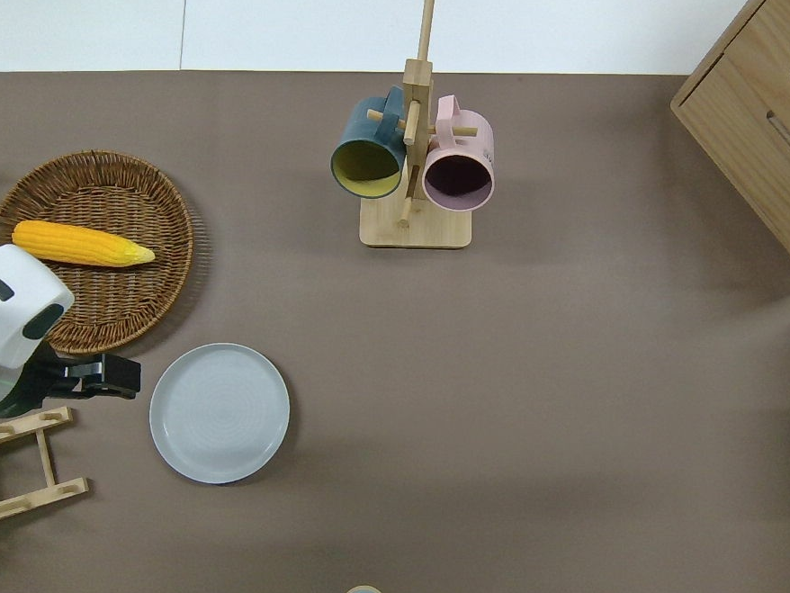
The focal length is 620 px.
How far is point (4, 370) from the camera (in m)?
0.437
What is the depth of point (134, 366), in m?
0.574
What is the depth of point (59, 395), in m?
0.536
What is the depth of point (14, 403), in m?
0.476
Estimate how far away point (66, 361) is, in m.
0.525
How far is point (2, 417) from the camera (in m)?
0.490
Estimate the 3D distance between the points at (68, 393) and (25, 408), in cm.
5.0
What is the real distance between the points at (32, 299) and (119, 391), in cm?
15.8
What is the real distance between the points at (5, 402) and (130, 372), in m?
0.115
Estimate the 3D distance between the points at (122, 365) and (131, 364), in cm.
1.5
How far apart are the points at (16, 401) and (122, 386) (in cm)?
8.8
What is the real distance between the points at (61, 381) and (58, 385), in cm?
1.1
